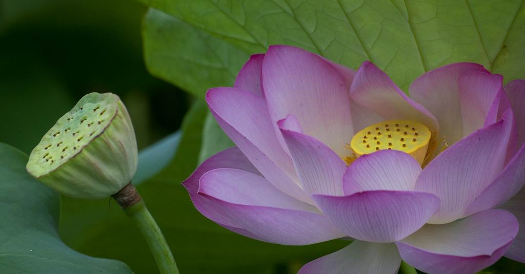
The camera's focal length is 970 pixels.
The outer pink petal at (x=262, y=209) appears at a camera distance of 529 millimeters.
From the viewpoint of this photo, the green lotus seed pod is 543 millimeters away.
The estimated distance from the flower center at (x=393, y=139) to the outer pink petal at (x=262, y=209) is 117 millimeters.
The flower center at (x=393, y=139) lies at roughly 603 millimeters from the camera.
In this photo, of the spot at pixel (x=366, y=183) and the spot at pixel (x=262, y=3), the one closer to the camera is the spot at pixel (x=366, y=183).
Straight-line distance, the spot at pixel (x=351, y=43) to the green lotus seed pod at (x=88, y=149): 193 millimeters.
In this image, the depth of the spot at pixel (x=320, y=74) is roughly 606 millimeters.
